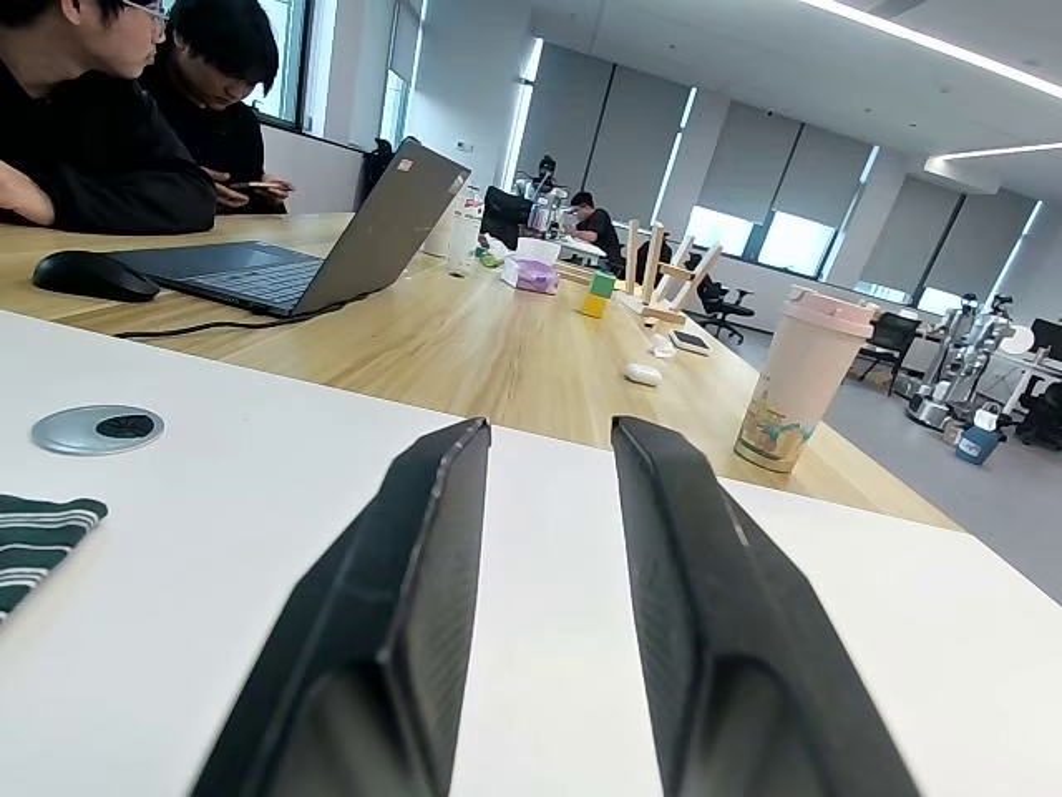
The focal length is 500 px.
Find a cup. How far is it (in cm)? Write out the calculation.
Position in the image: (803, 376)
Edges: (771, 470), (836, 299)
Span in the image = √((836 − 771)² + (470 − 299)²) = 183 px
Real span ≈ 17.5 cm
Depth = focal length × real span ÷ span in the image = 500 × 17.5 ÷ 183 = 47.8 cm
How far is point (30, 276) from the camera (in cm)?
50.5
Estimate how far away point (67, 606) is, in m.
0.189
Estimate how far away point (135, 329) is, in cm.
45.7
